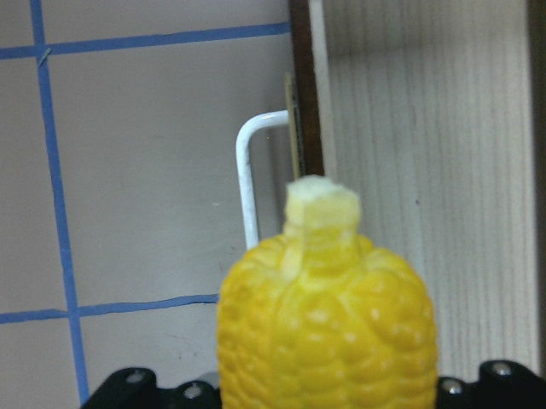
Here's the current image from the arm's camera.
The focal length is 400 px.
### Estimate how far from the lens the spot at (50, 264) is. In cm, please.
about 37.9 centimetres

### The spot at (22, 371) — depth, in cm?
about 38.5 centimetres

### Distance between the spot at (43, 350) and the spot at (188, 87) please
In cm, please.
about 29.1 centimetres

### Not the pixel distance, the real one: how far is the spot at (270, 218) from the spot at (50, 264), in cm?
about 21.5 centimetres

